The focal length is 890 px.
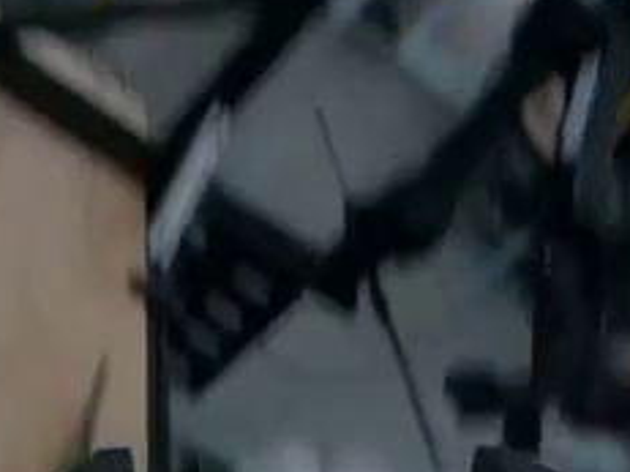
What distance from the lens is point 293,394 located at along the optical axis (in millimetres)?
2574

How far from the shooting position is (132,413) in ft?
1.986

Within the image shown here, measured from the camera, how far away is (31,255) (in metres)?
0.653

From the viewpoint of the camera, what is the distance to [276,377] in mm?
2562

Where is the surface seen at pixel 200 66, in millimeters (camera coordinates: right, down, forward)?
(-108, -155, 834)

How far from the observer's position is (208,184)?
930 millimetres

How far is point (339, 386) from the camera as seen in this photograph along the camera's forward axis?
2824mm

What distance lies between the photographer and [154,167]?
877 mm

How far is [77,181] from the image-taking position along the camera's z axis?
2.605 ft

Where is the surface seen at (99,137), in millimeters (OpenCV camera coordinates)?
(-214, -96, 870)

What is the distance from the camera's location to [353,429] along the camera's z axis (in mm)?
2663
